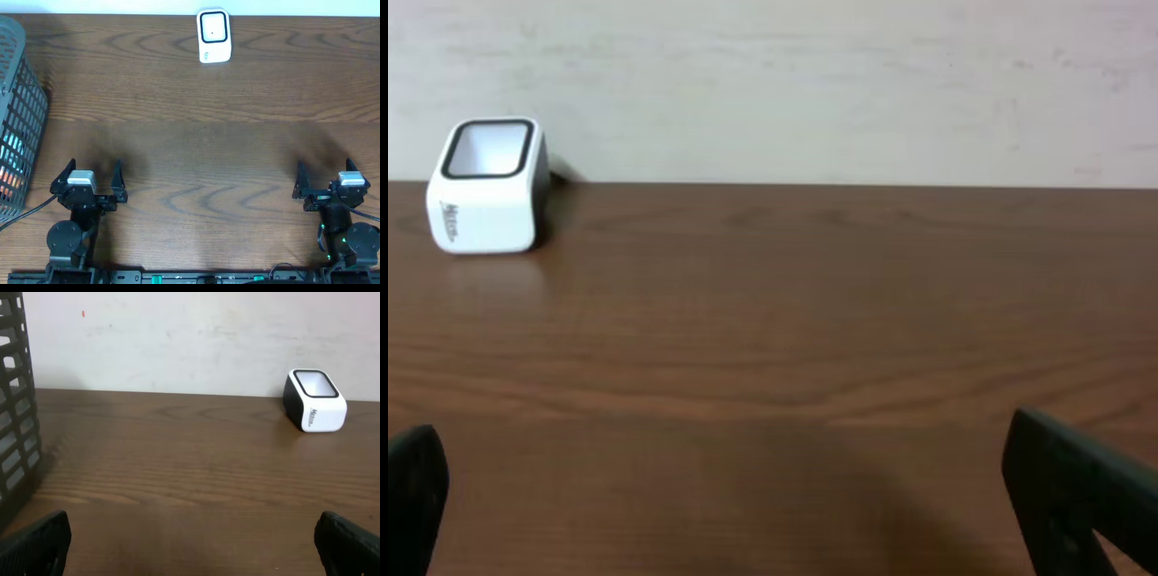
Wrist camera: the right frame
What is the current distance between the fingertips and the scanner at (484, 187)? (Unit: centimeters) Tell me briefly.
=> The distance separating the scanner at (484, 187) from the fingertips is 41.9 centimeters.
